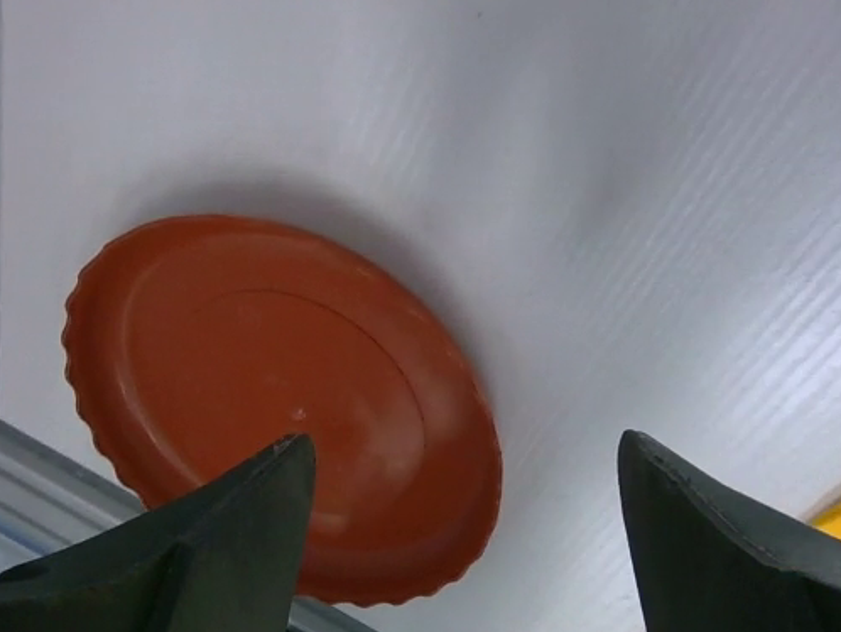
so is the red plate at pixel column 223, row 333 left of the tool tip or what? yes
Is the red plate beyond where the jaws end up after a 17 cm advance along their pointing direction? no
